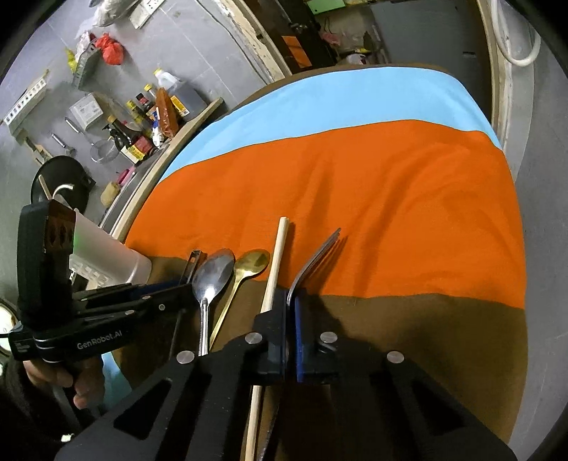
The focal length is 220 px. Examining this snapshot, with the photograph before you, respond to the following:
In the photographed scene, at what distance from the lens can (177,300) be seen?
0.486 ft

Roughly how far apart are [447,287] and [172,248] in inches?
9.92

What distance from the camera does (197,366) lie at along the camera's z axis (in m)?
0.064

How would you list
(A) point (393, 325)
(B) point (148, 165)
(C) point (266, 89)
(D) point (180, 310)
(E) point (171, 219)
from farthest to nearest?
(B) point (148, 165), (C) point (266, 89), (E) point (171, 219), (D) point (180, 310), (A) point (393, 325)

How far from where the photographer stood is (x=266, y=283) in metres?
0.139

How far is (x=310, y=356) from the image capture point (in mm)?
72

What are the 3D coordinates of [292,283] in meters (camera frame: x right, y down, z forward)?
(0.004, 0.025, 0.120)

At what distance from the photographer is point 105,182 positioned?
0.717 m

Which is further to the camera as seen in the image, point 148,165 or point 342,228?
point 148,165

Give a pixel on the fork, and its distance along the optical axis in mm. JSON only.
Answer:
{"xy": [314, 255], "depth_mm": 128}

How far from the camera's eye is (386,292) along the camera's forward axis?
0.105 meters

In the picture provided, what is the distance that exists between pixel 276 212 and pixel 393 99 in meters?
0.176

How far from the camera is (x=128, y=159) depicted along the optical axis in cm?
73.3

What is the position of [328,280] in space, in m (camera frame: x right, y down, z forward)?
(0.025, 0.024, 0.124)

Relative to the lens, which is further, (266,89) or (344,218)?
(266,89)

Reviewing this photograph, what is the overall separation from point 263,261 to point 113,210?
875 mm

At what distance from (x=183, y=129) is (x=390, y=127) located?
2.329ft

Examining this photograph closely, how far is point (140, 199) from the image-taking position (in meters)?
0.448
